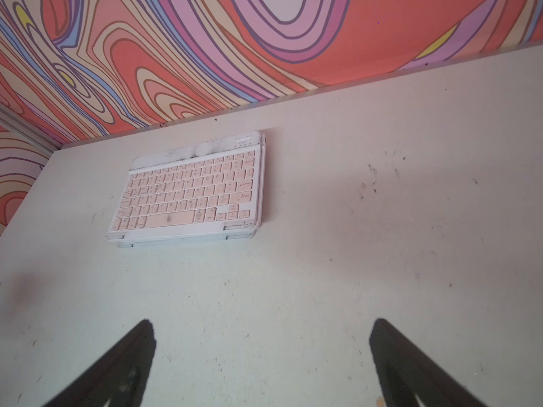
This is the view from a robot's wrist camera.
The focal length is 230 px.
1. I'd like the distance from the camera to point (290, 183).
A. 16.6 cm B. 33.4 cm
B.
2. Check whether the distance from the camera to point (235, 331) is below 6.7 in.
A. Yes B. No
B.
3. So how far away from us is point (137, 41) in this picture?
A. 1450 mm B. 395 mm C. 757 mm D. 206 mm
B.
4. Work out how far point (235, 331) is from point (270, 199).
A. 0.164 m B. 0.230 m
A.
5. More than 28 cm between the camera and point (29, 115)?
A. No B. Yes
B.
